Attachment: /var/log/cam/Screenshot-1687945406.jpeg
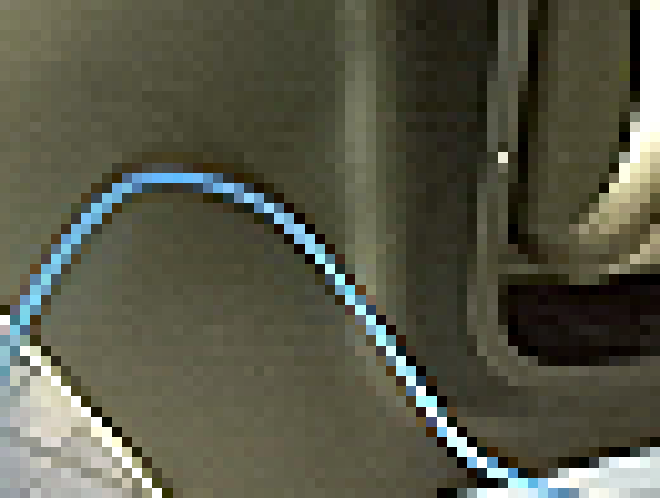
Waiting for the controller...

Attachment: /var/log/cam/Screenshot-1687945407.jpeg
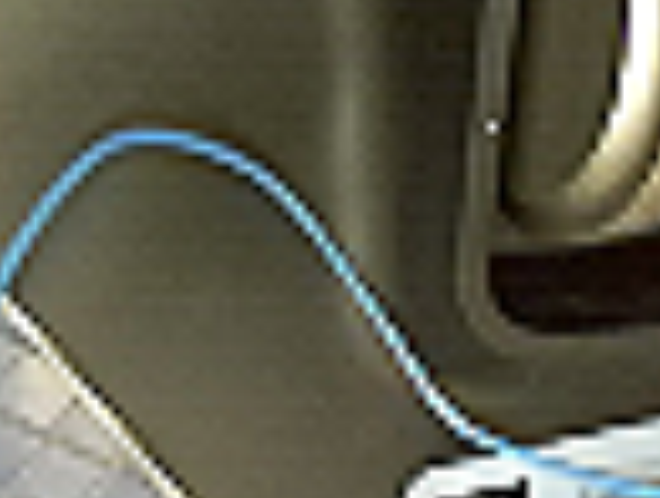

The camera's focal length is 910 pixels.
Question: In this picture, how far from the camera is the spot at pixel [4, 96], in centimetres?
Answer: Around 24.6 cm

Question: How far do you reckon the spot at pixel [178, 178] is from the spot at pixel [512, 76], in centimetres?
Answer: Around 10.2 cm

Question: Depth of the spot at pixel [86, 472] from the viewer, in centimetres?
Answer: Around 64.8 cm

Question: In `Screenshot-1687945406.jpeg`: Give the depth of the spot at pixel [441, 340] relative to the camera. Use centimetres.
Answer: Around 29.9 cm

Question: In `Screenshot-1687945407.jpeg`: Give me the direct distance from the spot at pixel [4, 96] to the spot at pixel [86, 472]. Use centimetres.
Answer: Around 45.6 cm

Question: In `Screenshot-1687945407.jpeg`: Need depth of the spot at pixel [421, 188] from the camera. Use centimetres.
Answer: Around 28.1 cm

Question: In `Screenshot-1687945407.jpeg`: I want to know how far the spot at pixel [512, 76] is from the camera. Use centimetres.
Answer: Around 26.4 cm

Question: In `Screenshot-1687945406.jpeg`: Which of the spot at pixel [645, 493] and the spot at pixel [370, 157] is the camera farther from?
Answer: The spot at pixel [645, 493]

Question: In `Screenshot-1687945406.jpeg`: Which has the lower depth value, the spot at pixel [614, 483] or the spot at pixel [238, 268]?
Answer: The spot at pixel [238, 268]

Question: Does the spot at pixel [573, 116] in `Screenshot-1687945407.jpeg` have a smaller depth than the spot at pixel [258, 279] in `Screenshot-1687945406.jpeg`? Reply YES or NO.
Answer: YES

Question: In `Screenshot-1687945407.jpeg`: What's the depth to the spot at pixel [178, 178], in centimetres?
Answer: Around 26.7 cm

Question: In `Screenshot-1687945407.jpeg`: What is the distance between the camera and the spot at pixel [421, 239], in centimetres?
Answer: Around 28.8 cm

